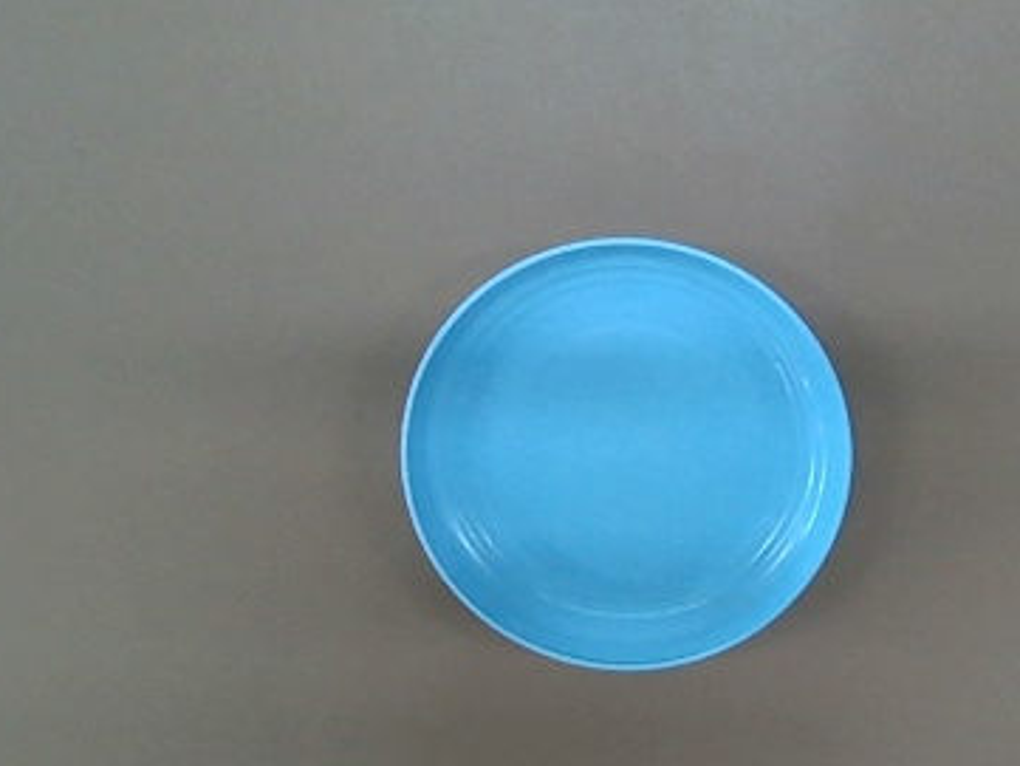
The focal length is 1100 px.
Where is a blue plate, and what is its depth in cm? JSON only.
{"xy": [628, 436], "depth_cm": 49.7}
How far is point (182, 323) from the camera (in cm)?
48.3
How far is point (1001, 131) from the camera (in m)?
0.460
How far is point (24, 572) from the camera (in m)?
0.521
